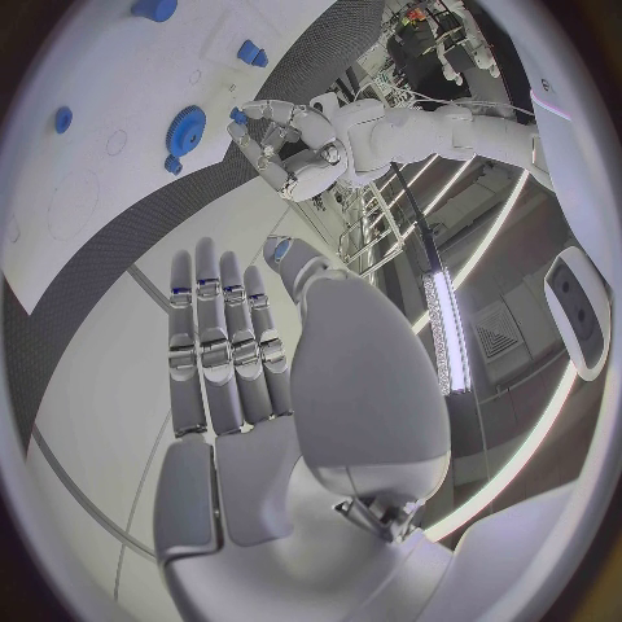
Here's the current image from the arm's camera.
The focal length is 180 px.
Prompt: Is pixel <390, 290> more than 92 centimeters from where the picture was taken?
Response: yes

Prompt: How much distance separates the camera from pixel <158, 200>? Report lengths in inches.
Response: Depth: 8.1 inches.

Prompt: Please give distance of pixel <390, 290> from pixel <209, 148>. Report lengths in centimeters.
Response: Straight line: 233.0 centimeters.

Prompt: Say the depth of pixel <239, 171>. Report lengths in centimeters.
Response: Maybe 43.9 centimeters.

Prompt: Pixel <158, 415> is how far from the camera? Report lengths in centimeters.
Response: 77.3 centimeters or so.

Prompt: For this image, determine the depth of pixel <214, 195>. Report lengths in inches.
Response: Close to 16.1 inches.

